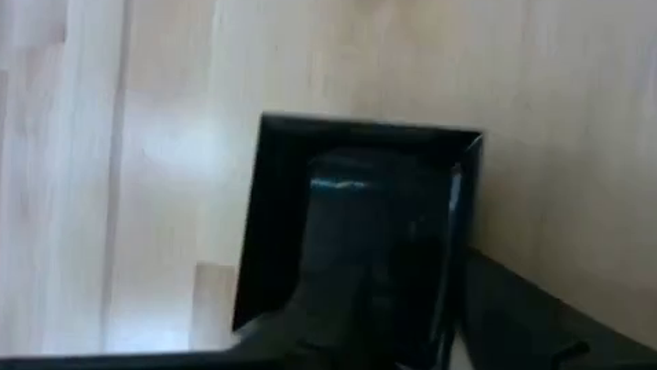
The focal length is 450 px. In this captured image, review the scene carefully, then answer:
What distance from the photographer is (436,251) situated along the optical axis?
0.306 feet

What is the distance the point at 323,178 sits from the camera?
10.6cm

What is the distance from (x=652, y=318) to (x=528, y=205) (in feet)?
0.112

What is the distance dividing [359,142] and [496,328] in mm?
50

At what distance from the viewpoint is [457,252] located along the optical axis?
0.092m

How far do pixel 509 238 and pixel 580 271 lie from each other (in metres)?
0.017

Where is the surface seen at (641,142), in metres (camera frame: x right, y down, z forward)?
(0.068, -0.009, 0.089)

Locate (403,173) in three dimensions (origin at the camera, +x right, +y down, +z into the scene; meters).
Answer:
(0.017, -0.002, 0.098)

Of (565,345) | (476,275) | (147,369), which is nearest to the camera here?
(147,369)

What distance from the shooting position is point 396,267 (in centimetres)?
9.6

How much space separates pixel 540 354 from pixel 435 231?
3.8 centimetres

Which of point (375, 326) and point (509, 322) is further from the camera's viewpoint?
point (375, 326)

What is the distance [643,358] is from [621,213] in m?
0.046

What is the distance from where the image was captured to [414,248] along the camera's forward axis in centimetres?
9.5

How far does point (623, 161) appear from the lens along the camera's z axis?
0.297 feet

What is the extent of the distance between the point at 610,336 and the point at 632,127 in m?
0.053

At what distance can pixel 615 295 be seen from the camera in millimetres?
89

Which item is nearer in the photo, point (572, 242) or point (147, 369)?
point (147, 369)

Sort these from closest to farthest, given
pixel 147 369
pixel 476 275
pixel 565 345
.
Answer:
pixel 147 369
pixel 565 345
pixel 476 275

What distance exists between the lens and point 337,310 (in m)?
0.072

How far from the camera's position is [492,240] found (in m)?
0.105

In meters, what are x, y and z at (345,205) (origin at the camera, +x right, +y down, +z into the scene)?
(0.004, 0.005, 0.103)
